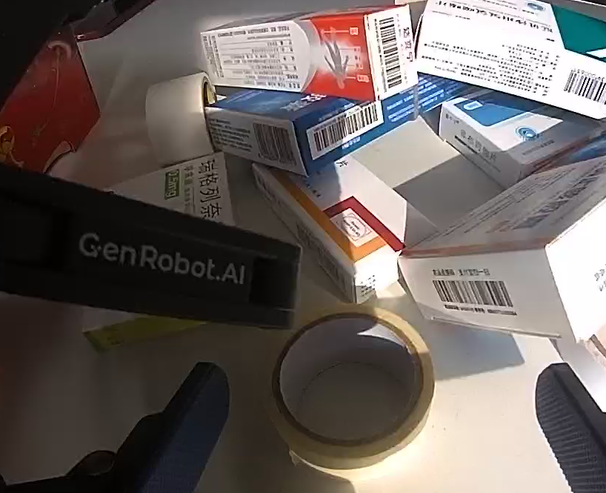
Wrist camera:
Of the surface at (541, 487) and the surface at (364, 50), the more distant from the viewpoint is the surface at (364, 50).
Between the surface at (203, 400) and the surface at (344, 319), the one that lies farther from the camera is the surface at (344, 319).
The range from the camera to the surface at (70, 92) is 265 millimetres.
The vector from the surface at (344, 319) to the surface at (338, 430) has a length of 39 millimetres.
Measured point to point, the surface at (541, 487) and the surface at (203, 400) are 112 millimetres apart.
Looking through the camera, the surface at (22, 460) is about 147 millimetres away.
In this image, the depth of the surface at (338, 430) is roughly 148 millimetres.
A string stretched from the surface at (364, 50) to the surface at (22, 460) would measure 222 millimetres.
